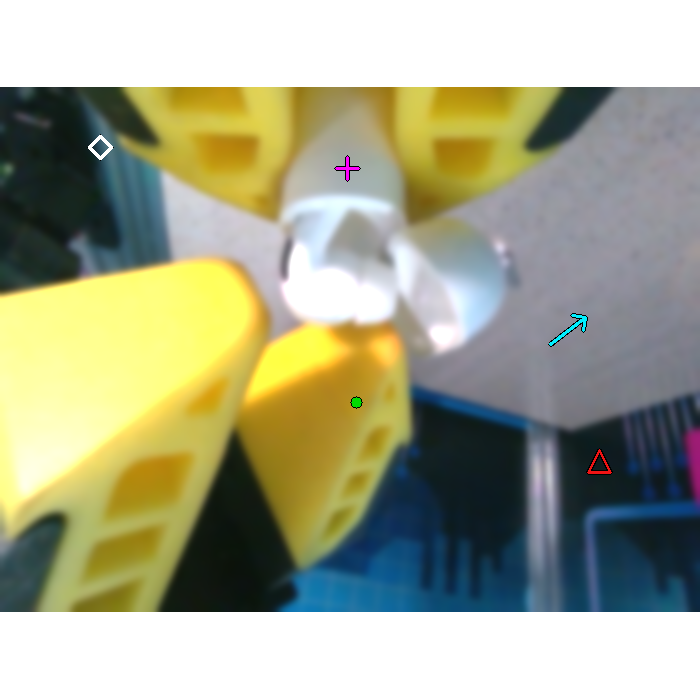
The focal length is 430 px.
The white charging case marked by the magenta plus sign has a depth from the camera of 2.4 inches.
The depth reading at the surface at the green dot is 3.6 inches.
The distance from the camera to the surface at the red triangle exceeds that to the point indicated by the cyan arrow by 9.1 inches.
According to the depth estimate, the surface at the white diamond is 14.4 inches from the camera.
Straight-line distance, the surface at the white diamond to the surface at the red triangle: 31.3 inches.
